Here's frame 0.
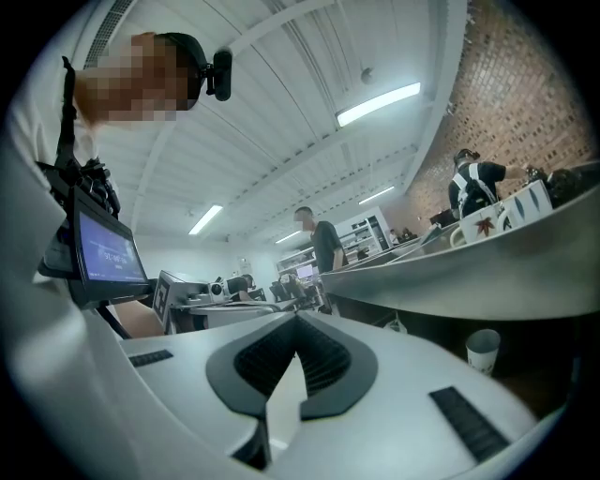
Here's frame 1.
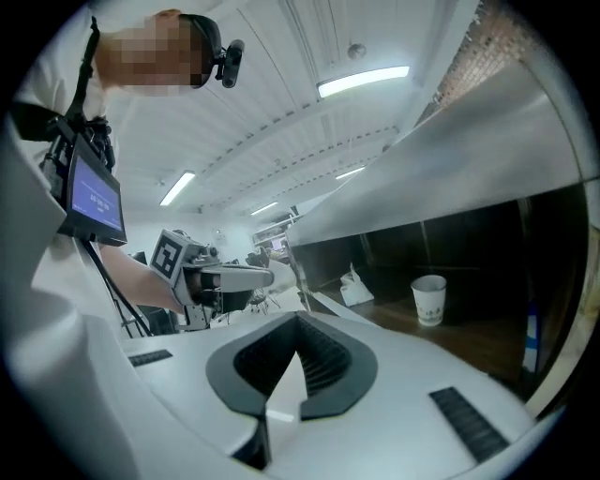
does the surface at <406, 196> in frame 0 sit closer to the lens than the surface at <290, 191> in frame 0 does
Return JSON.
{"value": false}
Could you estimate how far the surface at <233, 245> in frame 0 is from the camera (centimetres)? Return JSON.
{"value_cm": 370}
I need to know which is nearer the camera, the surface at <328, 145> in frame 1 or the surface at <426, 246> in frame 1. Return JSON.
{"value": "surface at <426, 246> in frame 1"}
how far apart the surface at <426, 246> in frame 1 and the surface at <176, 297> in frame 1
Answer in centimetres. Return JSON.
{"value_cm": 69}
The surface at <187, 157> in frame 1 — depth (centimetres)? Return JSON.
{"value_cm": 165}
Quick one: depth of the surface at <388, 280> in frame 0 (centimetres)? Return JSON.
{"value_cm": 20}
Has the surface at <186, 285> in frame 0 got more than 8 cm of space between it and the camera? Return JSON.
{"value": true}
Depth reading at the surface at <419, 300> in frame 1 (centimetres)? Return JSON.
{"value_cm": 20}
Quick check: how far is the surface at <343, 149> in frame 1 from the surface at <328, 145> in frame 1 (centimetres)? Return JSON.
{"value_cm": 35}
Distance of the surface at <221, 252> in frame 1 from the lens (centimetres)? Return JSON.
{"value_cm": 339}
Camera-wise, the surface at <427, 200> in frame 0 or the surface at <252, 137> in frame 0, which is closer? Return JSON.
{"value": "surface at <252, 137> in frame 0"}
